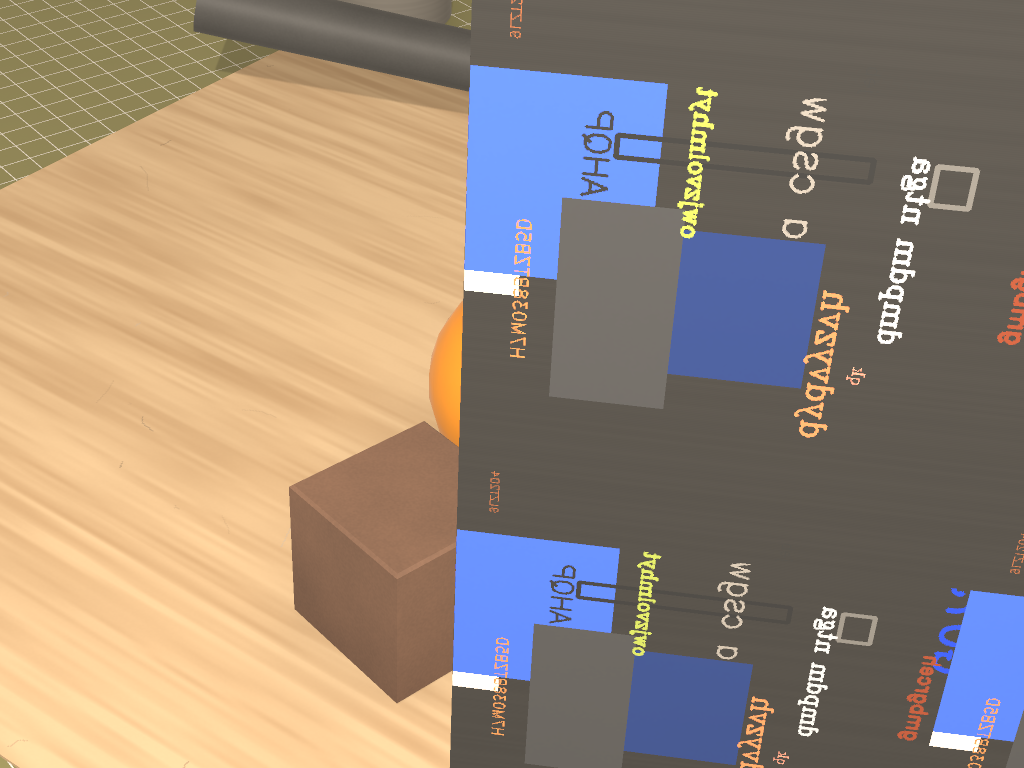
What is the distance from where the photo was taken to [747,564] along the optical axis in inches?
10.69

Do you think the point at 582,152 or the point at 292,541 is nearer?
the point at 582,152

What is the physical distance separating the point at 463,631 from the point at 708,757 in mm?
49

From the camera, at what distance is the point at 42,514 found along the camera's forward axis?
485 mm

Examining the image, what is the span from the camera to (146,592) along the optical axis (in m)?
0.462

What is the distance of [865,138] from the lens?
0.742ft

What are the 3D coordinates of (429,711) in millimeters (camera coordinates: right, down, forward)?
(-21, 82, 431)

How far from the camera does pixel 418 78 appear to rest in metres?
0.619

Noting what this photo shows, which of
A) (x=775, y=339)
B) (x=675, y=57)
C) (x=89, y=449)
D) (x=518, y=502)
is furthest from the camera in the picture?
(x=89, y=449)

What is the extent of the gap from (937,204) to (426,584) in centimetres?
21.4

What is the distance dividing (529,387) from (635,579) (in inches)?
1.58

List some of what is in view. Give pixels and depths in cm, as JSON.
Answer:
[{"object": "block", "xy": [382, 557], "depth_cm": 41.2}]

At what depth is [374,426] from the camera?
0.524 metres

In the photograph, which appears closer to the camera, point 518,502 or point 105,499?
point 518,502

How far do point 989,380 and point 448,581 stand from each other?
20.1 centimetres

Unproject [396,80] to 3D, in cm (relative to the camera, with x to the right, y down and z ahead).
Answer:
(-4.8, -12.5, 71.2)

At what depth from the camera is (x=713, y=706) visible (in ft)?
0.954

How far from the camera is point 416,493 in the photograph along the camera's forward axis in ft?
1.415
